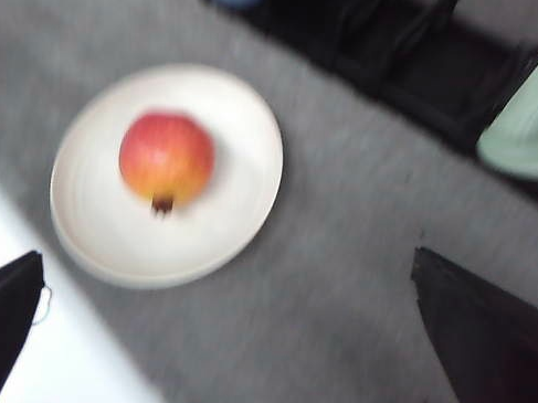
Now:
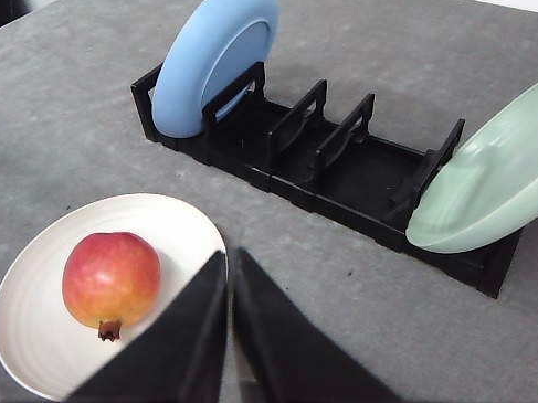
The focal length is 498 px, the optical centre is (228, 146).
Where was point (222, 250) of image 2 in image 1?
[277, 137]
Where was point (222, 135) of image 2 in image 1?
[284, 4]
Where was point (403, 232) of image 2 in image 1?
[476, 139]
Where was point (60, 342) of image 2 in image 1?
[114, 215]
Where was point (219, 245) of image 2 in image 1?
[274, 132]
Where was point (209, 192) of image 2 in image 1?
[265, 70]
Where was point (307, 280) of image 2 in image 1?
[363, 178]
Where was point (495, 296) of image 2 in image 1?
out of view
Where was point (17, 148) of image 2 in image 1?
[61, 1]
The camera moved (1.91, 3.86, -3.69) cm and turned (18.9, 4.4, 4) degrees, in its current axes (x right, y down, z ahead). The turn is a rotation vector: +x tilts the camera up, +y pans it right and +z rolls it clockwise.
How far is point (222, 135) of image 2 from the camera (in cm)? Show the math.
In image 1: (284, 4)
Lens distortion: small
With the camera's turn undone = (284, 4) rotated by (-18.9, -4.4, -4) degrees = (240, 170)
Disparity in y = 170 - 135 = 35 px
Pixels from centre = 170 - 146 = 24 px
Depth = (focal length * move down - pixels from centre * move ahead) / disparity = (498 * 3.86 - 24 * (-3.69)) / 35 = (1922.28 - (-88.56)) / 35 = 2010.84 / 35 = 57.5 cm
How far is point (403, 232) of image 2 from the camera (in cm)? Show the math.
In image 1: (476, 139)
Lens distortion: small
With the camera's turn undone = (476, 139) rotated by (-18.9, -4.4, -4) degrees = (444, 289)
Disparity in y = 289 - 232 = 57 px
Pixels from centre = 289 - 146 = 143 px
Depth = (focal length * move down - pixels from centre * move ahead) / disparity = (498 * 3.86 - 143 * (-3.69)) / 57 = (1922.28 - (-527.67)) / 57 = 2449.95 / 57 = 43.0 cm
